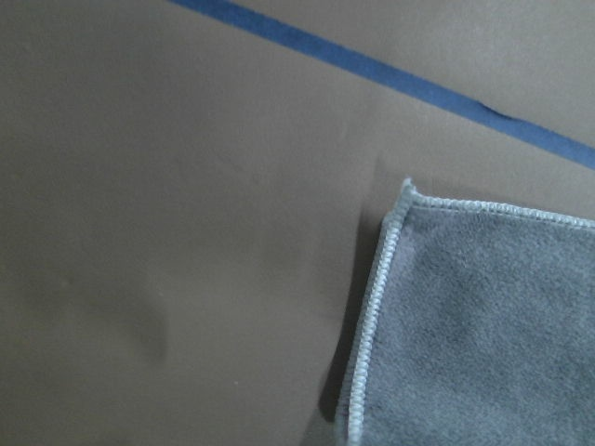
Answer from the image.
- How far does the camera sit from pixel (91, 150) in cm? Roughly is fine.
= 19
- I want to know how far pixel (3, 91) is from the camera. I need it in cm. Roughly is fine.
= 18
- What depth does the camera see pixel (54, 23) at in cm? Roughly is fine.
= 19
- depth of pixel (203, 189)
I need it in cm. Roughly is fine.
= 19
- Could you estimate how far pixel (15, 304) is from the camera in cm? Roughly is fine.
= 18
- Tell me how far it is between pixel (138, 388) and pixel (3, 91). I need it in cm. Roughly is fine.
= 14
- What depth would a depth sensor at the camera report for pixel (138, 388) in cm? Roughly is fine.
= 19
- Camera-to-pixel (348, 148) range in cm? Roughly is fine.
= 20
